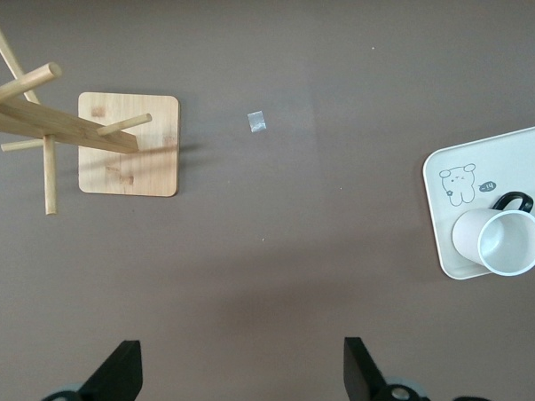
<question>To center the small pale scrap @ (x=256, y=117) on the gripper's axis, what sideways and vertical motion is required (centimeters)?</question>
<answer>left by 0.6 centimeters, up by 18.6 centimeters</answer>
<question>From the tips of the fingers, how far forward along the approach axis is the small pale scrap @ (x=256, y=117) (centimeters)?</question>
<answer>40.4 centimeters</answer>
